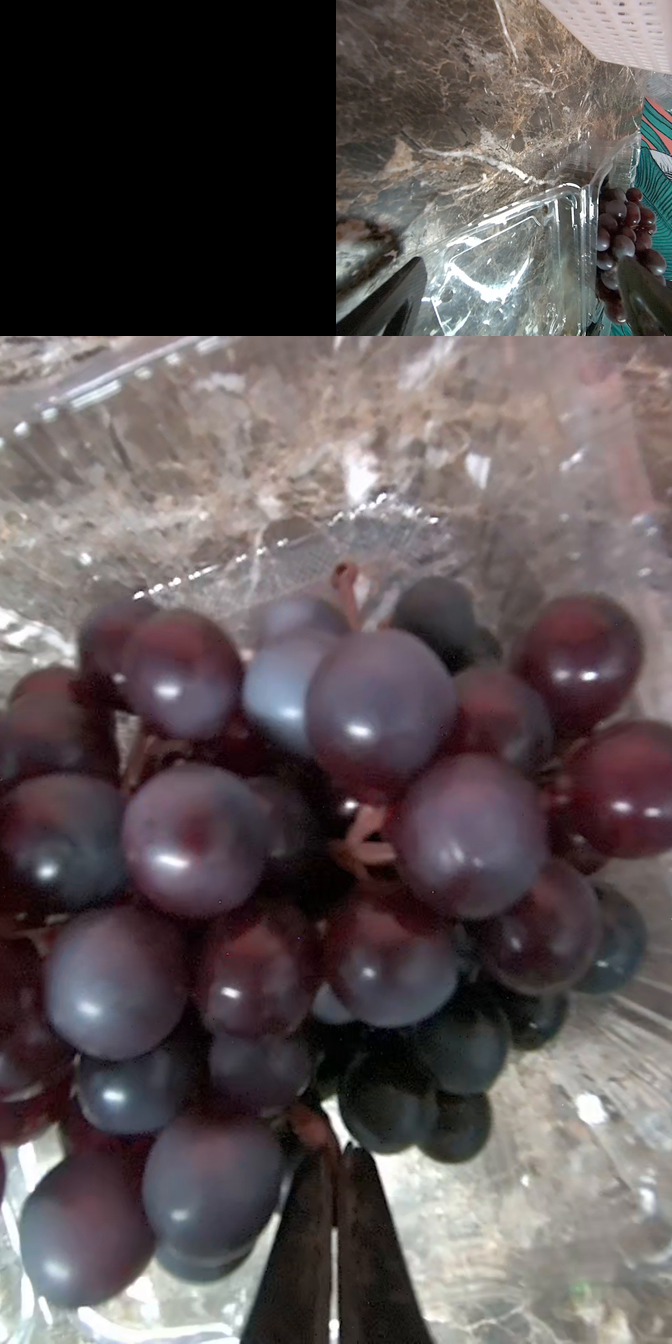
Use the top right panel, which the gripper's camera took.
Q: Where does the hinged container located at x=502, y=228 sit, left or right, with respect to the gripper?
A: left
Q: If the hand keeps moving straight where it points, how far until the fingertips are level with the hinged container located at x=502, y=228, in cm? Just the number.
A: 5.4
